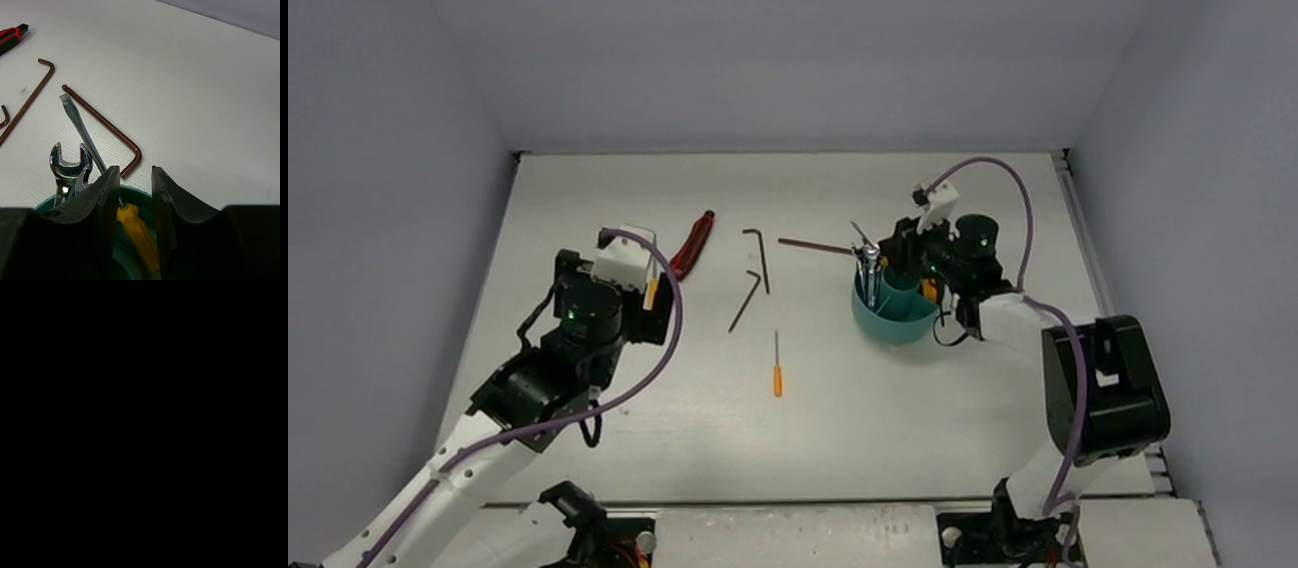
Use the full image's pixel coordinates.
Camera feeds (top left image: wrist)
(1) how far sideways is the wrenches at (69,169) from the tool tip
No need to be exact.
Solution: Left: 4 cm
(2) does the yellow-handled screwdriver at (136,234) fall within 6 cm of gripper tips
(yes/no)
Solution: Yes
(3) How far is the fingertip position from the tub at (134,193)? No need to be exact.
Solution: About 3 cm
